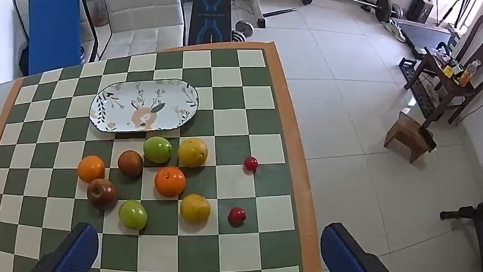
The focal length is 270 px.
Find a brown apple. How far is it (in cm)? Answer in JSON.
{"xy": [101, 193], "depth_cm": 49.6}
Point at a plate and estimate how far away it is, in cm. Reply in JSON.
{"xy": [147, 104], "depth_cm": 65.8}
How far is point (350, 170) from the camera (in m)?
1.34
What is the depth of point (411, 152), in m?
1.36
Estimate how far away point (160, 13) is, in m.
1.24
